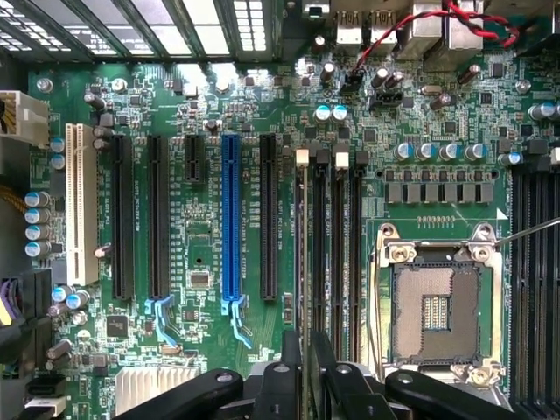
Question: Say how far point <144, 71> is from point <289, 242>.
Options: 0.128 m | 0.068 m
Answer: 0.128 m

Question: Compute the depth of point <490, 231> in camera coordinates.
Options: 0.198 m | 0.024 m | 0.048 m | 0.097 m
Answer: 0.198 m

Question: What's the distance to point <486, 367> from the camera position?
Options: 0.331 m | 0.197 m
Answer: 0.197 m

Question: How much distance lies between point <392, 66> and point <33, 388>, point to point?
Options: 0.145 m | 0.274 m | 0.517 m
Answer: 0.274 m

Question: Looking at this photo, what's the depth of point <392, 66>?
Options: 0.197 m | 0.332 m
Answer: 0.197 m

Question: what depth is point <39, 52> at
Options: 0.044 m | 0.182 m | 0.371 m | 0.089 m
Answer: 0.182 m

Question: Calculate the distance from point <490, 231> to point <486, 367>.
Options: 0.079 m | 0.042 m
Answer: 0.079 m

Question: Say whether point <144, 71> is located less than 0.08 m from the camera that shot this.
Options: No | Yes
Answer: No

